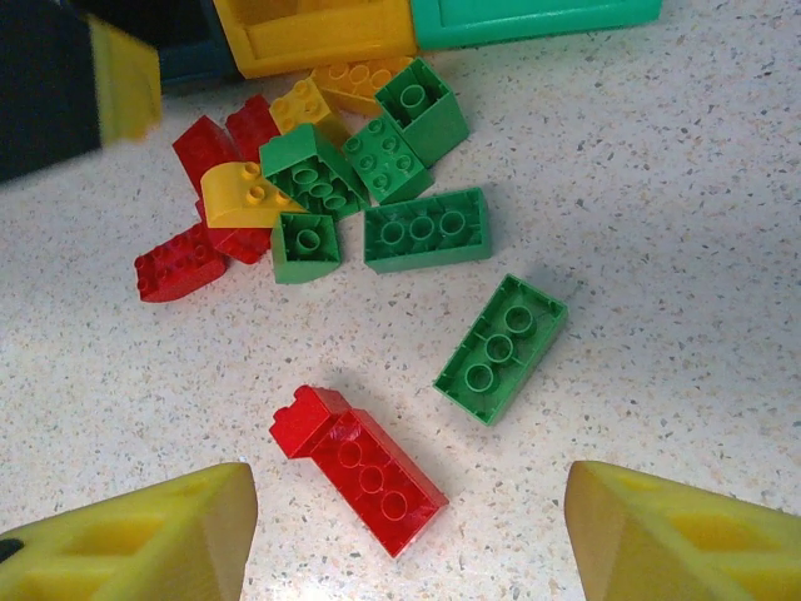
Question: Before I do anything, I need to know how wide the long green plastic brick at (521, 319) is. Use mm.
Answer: 33

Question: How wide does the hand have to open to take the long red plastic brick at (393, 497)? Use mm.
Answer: 34

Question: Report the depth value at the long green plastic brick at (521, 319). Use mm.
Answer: 234

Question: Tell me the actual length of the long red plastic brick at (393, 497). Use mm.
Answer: 84

